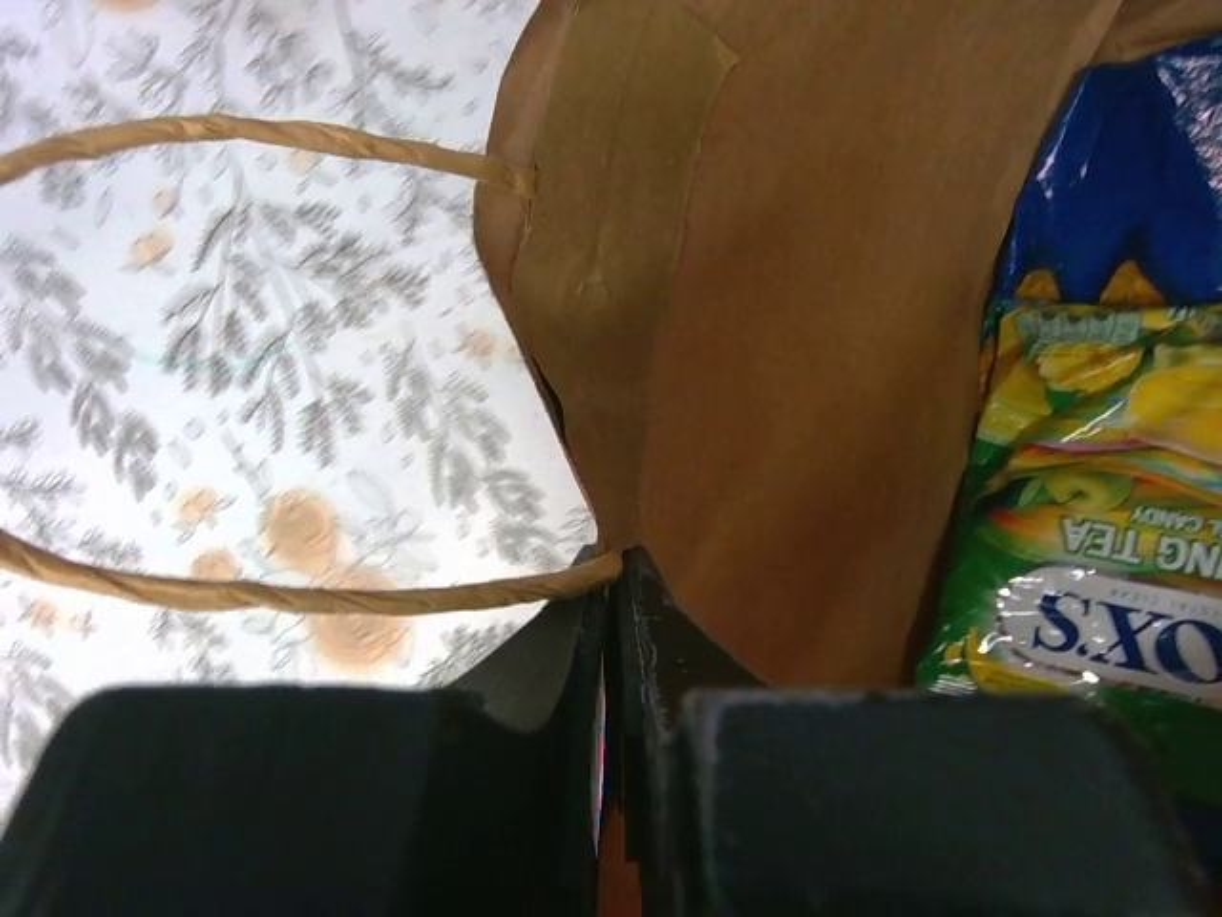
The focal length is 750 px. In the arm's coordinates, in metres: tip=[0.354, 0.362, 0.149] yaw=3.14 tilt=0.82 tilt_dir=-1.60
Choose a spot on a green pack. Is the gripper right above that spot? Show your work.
Green pack: at (1083, 583)
Spot straight below the gripper: (609, 494)
Gap right in the picture: about 0.150 m
Gap up in the picture: about -0.024 m
Picture right, in the arm's axes = (cos(yaw), sin(yaw)) = (cos(3.14), sin(3.14)) = (-1.000, 0.002)
Picture up, in the arm's axes = (-sin(yaw), cos(yaw)) = (-0.002, -1.000)
Move = gap right * picture right + gap up * picture up = 0.150 * (-1.000, 0.002) + (-0.024) * (-0.002, -1.000) = (-0.150, 0.024) m
Target = tip + move = (0.354, 0.362) + (-0.150, 0.024) = (0.204, 0.386) m
Distance to move = sqrt((-0.150)^2 + 0.024^2) = 0.152 m
Lined up (within 0.02 m)? 0.152 >= 0.02, so no
